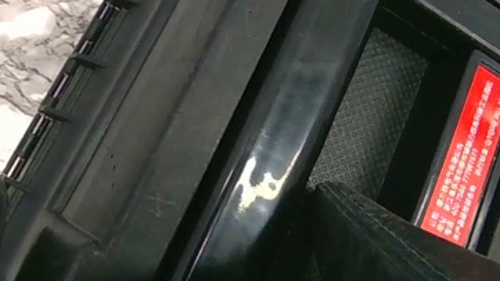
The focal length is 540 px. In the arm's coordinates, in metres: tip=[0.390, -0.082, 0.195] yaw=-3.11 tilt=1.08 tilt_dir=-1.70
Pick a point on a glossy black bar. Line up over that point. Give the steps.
Glossy black bar: pixel (263, 179)
Spot straight below the gripper: (160, 196)
Error right in the image: about 0.020 m
Error up in the image: about 0.002 m
Image right, in the arm's axes = (cos(yaw), sin(yaw)) = (cos(-3.11), sin(-3.11)) = (-1.000, -0.032)
Image up, in the arm's axes = (-sin(yaw), cos(yaw)) = (0.032, -1.000)
Move = error right * image right + error up * image up = 0.020 * (-1.000, -0.032) + 0.002 * (0.032, -1.000) = (-0.020, -0.003) m
Target = tip + move = (0.390, -0.082) + (-0.020, -0.003) = (0.370, -0.085) m
Length of the move = sqrt((-0.020)^2 + (-0.003)^2) = 0.02022 m
Lined up already (within 0.02 m)? 0.02022 >= 0.02, so no
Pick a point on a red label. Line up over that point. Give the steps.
Red label: pixel (471, 152)
Spot straight below the gripper: (160, 196)
Error right in the image: about 0.085 m
Error up in the image: about 0.011 m
Image right, in the arm's axes = (cos(yaw), sin(yaw)) = (cos(-3.11), sin(-3.11)) = (-1.000, -0.032)
Image up, in the arm's axes = (-sin(yaw), cos(yaw)) = (0.032, -1.000)
Move = error right * image right + error up * image up = 0.085 * (-1.000, -0.032) + 0.011 * (0.032, -1.000) = (-0.085, -0.014) m
Target = tip + move = (0.390, -0.082) + (-0.085, -0.014) = (0.305, -0.096) m
Length of the move = sqrt((-0.085)^2 + (-0.014)^2) = 0.086 m
Lined up already (within 0.02 m)? 0.086 >= 0.02, so no
